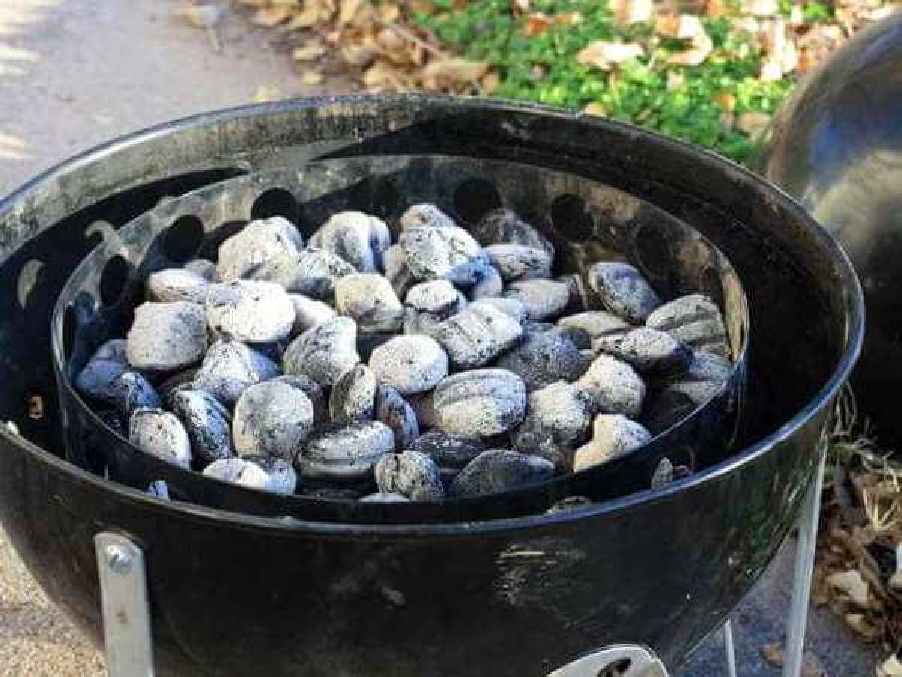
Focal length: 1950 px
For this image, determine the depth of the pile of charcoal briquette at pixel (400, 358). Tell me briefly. About 104.4 cm from the camera.
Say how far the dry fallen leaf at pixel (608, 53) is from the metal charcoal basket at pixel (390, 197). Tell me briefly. Around 76.3 cm, point to point.
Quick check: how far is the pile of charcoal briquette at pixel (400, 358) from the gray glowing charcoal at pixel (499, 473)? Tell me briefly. I get 10.7 cm.
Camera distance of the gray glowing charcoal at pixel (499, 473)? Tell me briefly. Roughly 96.8 cm.
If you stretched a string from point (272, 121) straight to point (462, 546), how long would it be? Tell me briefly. Close to 41.4 cm.
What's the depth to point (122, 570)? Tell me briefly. 88.1 cm or so.
